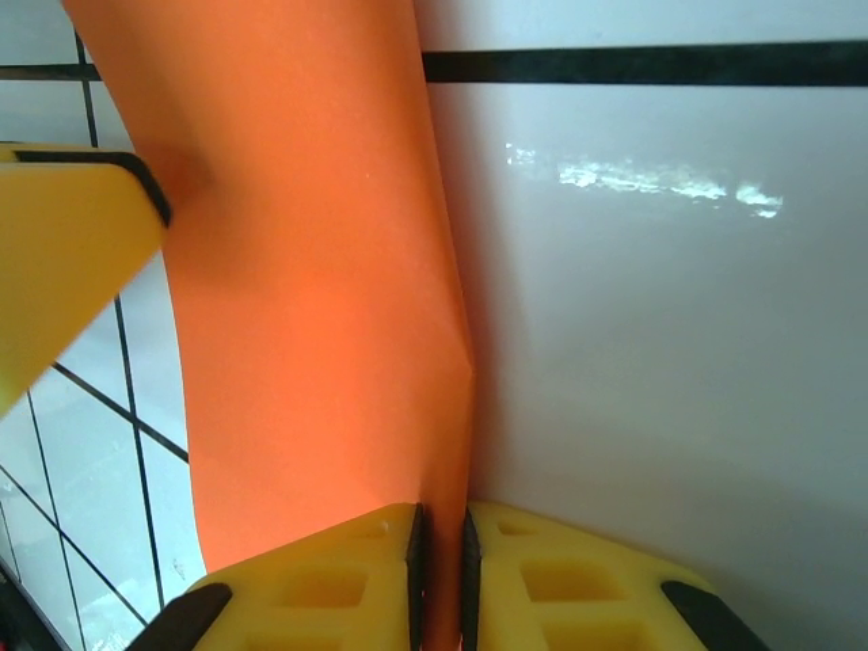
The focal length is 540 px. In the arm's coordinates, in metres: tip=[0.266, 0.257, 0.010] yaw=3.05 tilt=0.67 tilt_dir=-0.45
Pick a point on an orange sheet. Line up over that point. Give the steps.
Orange sheet: at (275, 115)
Where the gripper would land: (445, 528)
Error right in the image ≈ -0.030 m
Error up in the image ≈ 0.071 m
Image right, in the arm's axes = (cos(yaw), sin(yaw)) = (cos(3.05), sin(3.05)) = (-0.996, 0.091)
Image up, in the arm's axes = (-sin(yaw), cos(yaw)) = (-0.091, -0.996)
Move = error right · image right + error up · image up = -0.030 · (-0.996, 0.091) + 0.071 · (-0.091, -0.996) = (0.023, -0.073) m
Target = tip + move = (0.266, 0.257) + (0.023, -0.073) = (0.289, 0.184) m
Distance to move = √(0.023² + (-0.073)²) = 0.077 m
Already lined up (within 0.02 m)? 0.077 ≥ 0.02, so no
